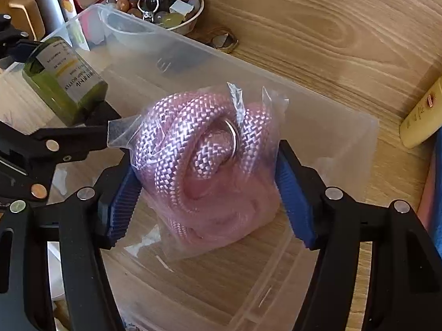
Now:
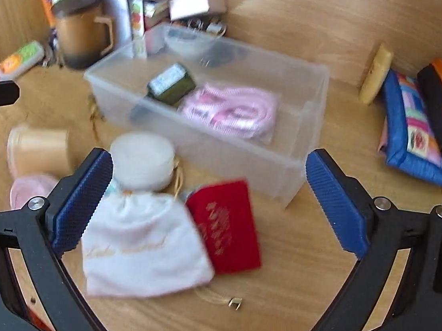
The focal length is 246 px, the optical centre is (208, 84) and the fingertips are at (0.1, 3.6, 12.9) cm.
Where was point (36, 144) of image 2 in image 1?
out of view
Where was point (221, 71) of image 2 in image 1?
[188, 84]
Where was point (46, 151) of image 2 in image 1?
out of view
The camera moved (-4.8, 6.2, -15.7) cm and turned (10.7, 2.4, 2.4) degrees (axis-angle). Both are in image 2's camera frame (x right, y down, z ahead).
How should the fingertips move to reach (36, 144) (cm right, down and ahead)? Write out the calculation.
Match in image 1: out of view, so can't triangulate
Depth ~ 18.9 cm
Right of the camera ~ -16.5 cm
Down from the camera ~ 5.8 cm
From the fingertips = (right, down, depth) - fingertips = (-16.5, 5.8, 18.9) - (0.1, 3.6, 12.9) = (-16.6, 2.2, 6.0) cm
If I closed now, would that point be between the fingertips? no
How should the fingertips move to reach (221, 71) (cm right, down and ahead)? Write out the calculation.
Match in image 1: (188, 84)
Lens distortion: small
Corrected for the turn = (188, 84) rotated by (-10.7, -2.4, -2.4) degrees = (178, 132)
Shift in y = 132 - 71 = 61 px
Pixels from centre = 132 - 84 = 48 px
Depth = (focal length * move down - pixels from centre * move ahead) / shift = (246 * 6.2 - 48 * (-15.7)) / 61 = (1525.2 - (-753.6)) / 61 = 2278.8 / 61 = 37.4 cm
Right of the camera = (x - centre x) * depth / focal length = (221 - 208) * 37.4 / 246 = 2.0 cm
Down from the camera = (y - centre y) * depth / focal length = (71 - 84) * 37.4 / 246 = -2.0 cm
From the fingertips = (right, down, depth) - fingertips = (2.0, -2.0, 37.4) - (0.1, 3.6, 12.9) = (1.9, -5.6, 24.5) cm
If I closed now, would that point be between the fingertips? no
